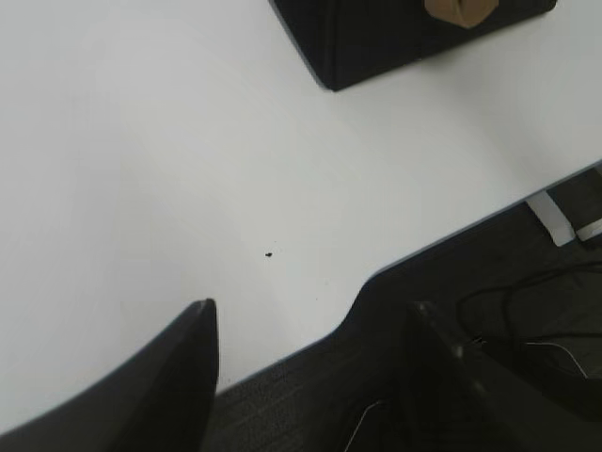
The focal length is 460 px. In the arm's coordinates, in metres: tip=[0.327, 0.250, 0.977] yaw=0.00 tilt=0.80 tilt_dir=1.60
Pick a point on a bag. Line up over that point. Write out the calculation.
Bag: at (375, 37)
Spot straight below the gripper: (315, 415)
Gap right in the image ≈ 0.049 m
Gap up in the image ≈ 0.259 m
Image right, in the arm's axes = (cos(yaw), sin(yaw)) = (cos(0.00), sin(0.00)) = (1.000, 0.000)
Image up, in the arm's axes = (-sin(yaw), cos(yaw)) = (0.000, 1.000)
Move = gap right × image right + gap up × image up = 0.049 × (1.000, 0.000) + 0.259 × (0.000, 1.000) = (0.049, 0.259) m
New position = tip + move = (0.327, 0.250) + (0.049, 0.259) = (0.376, 0.509) m
Distance to move = √(0.049² + 0.259²) = 0.264 m
Lined up before moving (within 0.02 m)? 0.264 ≥ 0.02, so no
